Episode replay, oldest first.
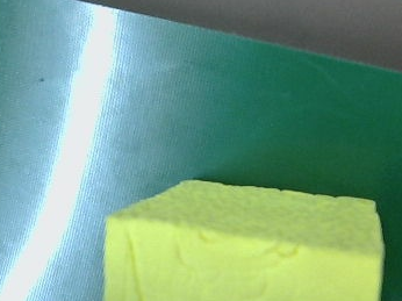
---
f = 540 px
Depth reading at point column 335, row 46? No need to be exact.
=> About 9 inches
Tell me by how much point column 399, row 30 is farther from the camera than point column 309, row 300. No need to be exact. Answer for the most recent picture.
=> About 4 inches
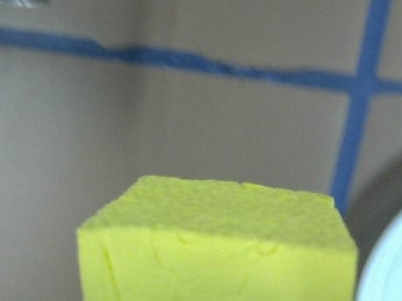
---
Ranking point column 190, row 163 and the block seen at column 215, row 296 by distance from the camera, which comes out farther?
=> Point column 190, row 163
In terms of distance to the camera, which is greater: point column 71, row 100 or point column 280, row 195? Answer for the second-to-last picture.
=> Point column 71, row 100
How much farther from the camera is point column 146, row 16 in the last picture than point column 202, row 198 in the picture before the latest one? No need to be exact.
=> 5 inches
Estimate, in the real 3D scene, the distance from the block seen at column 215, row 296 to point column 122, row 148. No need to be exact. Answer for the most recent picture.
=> About 7 inches
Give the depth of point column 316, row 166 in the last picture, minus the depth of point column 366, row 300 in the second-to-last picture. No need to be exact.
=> 6 inches
